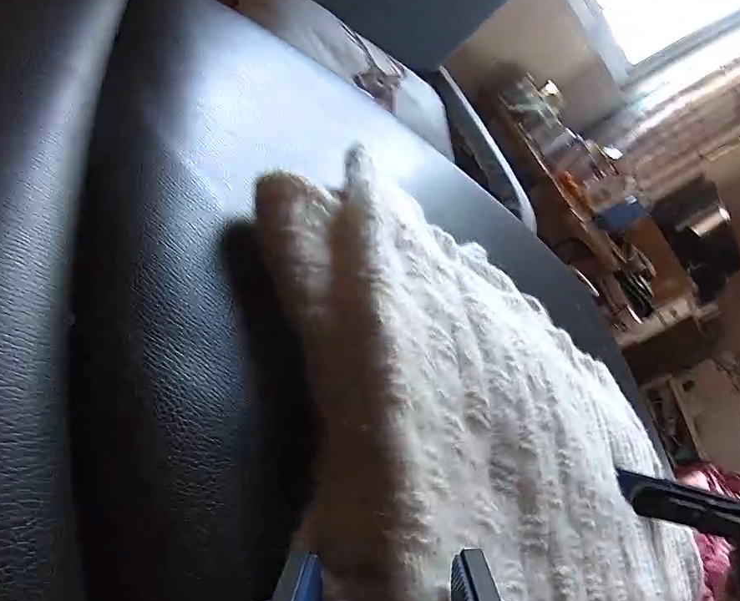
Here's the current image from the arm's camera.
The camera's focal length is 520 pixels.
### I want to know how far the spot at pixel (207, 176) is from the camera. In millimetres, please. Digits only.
239

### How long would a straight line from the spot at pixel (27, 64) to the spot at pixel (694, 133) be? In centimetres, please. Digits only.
186.1

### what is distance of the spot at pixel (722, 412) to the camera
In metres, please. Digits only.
2.294

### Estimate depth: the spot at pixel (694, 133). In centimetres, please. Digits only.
146.7

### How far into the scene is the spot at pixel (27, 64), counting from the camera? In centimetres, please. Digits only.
18.8

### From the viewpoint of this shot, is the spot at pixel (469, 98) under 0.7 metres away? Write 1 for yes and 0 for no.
0

